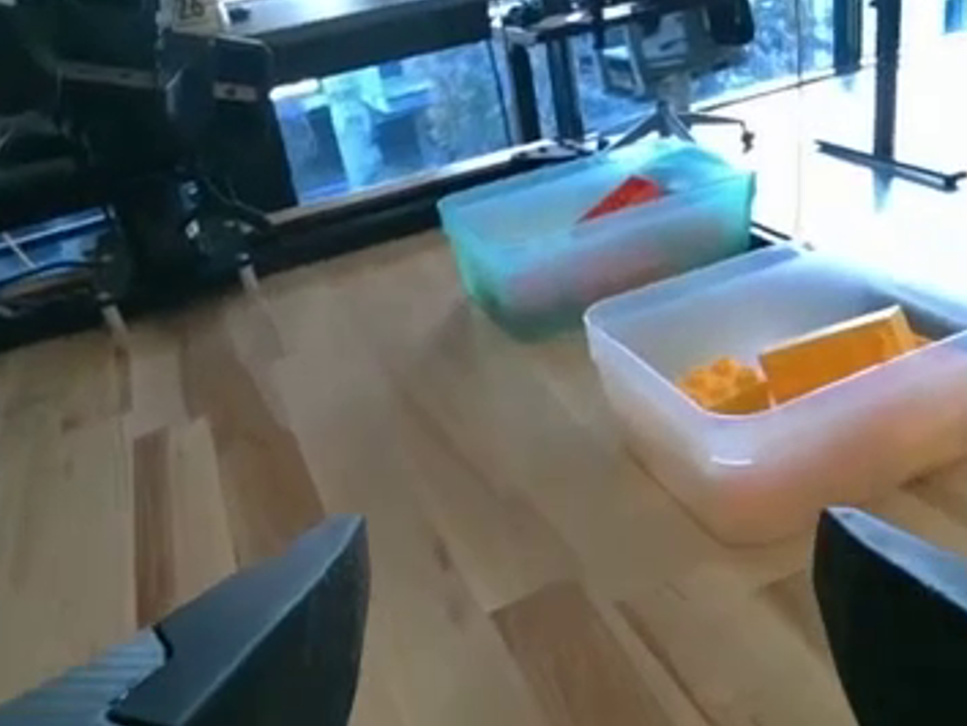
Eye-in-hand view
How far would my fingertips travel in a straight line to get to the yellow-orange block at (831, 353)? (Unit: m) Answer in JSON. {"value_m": 0.323}
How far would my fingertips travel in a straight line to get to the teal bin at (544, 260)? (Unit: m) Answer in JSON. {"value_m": 0.426}
